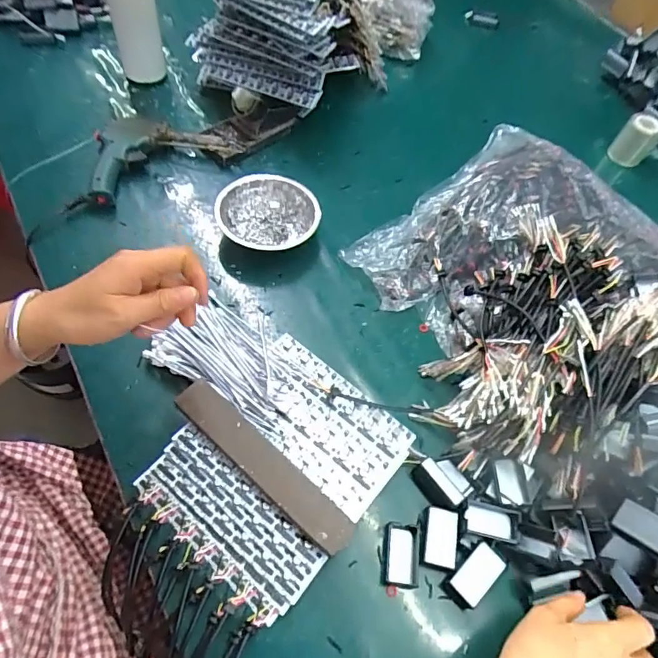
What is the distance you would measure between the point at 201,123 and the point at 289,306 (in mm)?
354

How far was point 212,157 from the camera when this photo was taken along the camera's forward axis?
0.695m

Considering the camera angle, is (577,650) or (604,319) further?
(604,319)

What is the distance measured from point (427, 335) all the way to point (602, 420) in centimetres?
20.7

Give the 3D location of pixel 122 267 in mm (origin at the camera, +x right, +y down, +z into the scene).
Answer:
(-157, -47, 360)

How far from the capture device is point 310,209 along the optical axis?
634 mm

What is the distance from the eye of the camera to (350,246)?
635 mm

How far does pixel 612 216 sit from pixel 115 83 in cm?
78.1

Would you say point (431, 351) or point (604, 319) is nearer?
point (604, 319)

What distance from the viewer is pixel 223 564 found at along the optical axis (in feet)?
1.380

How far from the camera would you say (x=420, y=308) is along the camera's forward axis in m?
0.597

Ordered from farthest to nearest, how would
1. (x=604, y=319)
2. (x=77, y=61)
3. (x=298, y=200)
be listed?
(x=77, y=61) → (x=298, y=200) → (x=604, y=319)

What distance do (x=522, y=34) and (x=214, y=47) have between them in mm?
636

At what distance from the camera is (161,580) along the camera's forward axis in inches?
16.23

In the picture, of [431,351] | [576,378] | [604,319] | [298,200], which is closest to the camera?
[576,378]

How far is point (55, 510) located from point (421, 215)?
564 mm

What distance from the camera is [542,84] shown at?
92.5cm

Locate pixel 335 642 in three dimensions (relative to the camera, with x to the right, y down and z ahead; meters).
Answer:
(0.006, 0.267, 0.404)

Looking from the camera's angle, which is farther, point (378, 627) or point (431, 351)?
point (431, 351)

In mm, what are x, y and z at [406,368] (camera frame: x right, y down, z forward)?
(91, 47, 557)

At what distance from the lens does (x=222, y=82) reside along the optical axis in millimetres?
752

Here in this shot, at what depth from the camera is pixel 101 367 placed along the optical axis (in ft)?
1.661

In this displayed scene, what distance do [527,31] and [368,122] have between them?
1.411ft
